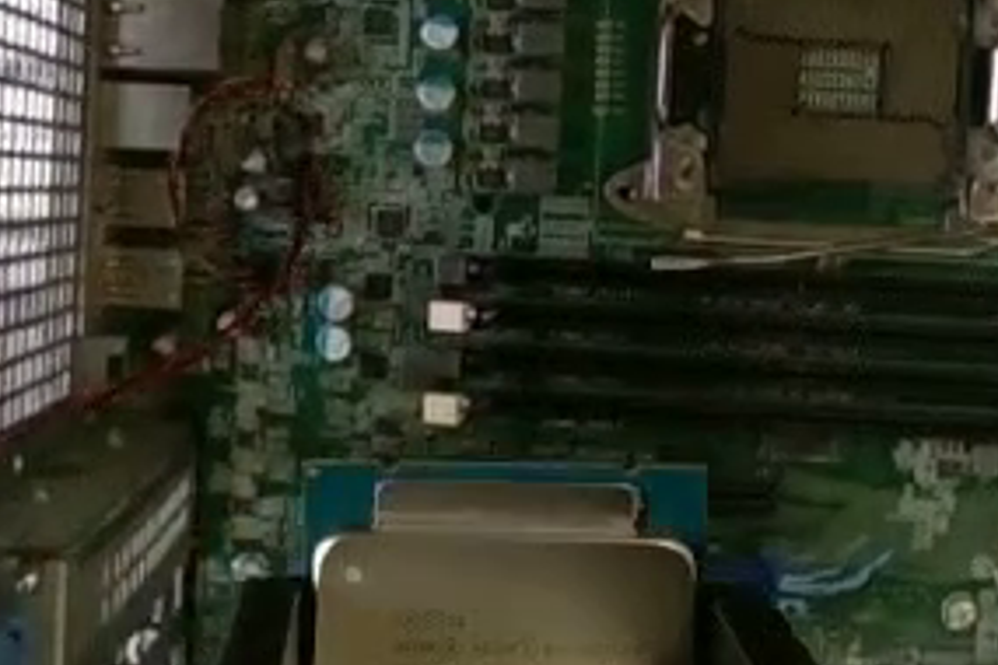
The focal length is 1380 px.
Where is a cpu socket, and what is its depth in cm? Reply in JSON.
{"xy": [831, 40], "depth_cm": 31.7}
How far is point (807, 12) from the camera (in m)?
0.317
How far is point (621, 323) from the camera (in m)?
0.322
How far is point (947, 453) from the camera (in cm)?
32.2
